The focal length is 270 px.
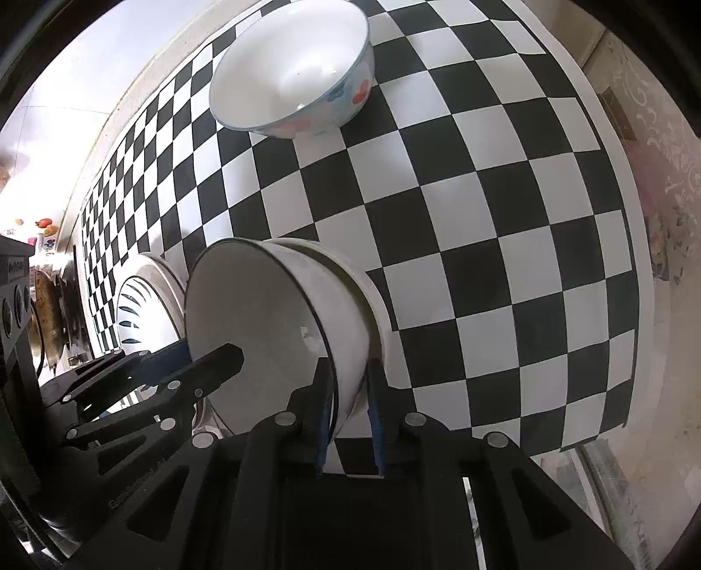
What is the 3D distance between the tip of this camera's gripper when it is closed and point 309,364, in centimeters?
3.7

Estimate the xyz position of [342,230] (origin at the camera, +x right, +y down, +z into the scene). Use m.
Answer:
(-0.003, -0.044, 0.168)

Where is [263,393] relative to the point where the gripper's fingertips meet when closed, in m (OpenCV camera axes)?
(-0.053, 0.021, 0.023)

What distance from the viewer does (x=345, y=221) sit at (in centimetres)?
16.6

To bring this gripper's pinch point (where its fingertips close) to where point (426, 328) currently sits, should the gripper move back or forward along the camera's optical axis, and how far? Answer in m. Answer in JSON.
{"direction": "forward", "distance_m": 0.030}

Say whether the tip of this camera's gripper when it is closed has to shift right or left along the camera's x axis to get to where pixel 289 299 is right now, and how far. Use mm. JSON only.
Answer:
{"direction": "left", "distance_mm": 34}

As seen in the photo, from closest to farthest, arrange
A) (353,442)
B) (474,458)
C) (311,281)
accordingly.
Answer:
(474,458)
(311,281)
(353,442)

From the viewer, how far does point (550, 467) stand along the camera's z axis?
13.6 centimetres

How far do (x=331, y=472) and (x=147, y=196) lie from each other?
0.365 meters

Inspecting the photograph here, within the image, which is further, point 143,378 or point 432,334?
point 432,334

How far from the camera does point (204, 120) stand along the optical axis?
19.6cm

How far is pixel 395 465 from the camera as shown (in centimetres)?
6.2

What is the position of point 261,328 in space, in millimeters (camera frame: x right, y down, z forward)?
(-53, 17, 158)

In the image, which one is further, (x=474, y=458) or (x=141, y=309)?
(x=141, y=309)

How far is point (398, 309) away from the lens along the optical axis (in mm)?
164

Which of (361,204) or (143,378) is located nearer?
(143,378)

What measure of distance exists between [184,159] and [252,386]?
0.232 metres

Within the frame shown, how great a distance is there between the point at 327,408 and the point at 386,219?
0.377 ft

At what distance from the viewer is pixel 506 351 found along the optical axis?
143 mm

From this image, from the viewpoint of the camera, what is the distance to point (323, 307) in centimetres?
10.0

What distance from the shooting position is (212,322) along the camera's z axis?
0.474 ft

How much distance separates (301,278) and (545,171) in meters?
0.151

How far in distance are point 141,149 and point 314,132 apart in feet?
0.974

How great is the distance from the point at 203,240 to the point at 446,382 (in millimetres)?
228

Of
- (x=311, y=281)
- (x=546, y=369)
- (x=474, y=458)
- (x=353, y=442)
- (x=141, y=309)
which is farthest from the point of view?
(x=141, y=309)

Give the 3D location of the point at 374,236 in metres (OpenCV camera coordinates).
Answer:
(0.016, -0.039, 0.161)

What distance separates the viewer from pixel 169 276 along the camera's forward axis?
18.9 cm
